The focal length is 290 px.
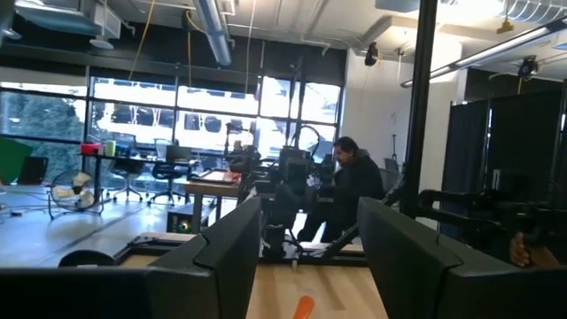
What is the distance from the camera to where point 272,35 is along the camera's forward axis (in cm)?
431.4

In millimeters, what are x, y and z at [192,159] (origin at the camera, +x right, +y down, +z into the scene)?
(-1449, -51, 4469)

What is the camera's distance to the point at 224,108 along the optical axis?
4516 mm

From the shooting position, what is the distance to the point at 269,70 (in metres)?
4.532

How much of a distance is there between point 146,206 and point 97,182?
0.786 metres

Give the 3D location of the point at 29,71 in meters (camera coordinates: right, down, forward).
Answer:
(-3.832, -1.362, 4.249)

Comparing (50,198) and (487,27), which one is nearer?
(487,27)

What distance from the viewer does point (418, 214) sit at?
804 millimetres

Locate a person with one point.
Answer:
[351, 190]

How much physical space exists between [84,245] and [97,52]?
3.044 m

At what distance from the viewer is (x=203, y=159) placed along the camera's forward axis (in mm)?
4492

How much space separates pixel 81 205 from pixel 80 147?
99.1 cm

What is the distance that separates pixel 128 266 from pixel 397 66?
466.1 cm

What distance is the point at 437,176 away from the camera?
13.122 feet

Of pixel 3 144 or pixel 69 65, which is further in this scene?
pixel 69 65

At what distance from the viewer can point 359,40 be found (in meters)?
4.235

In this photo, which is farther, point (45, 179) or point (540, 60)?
point (45, 179)

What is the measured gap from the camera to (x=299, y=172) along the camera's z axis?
635mm
